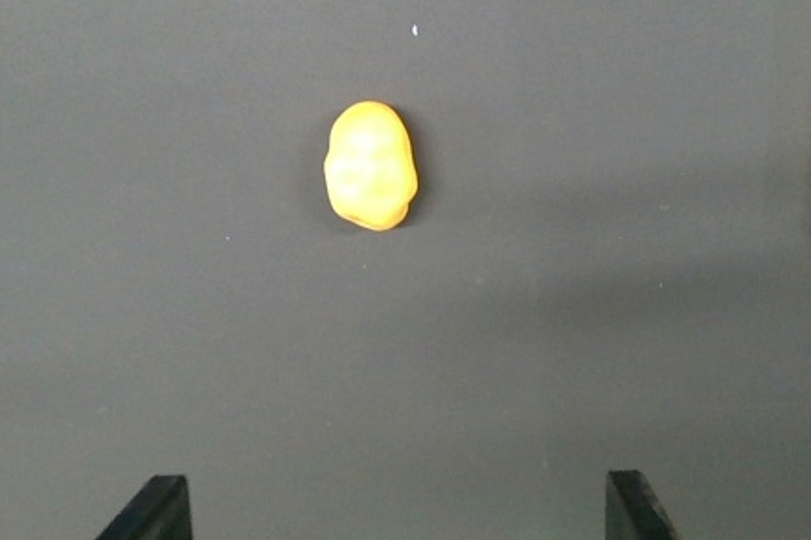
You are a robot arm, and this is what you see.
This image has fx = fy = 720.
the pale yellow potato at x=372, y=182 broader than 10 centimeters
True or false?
False
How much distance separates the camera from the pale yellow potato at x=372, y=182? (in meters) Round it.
0.50
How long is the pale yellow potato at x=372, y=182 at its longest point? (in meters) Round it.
0.09
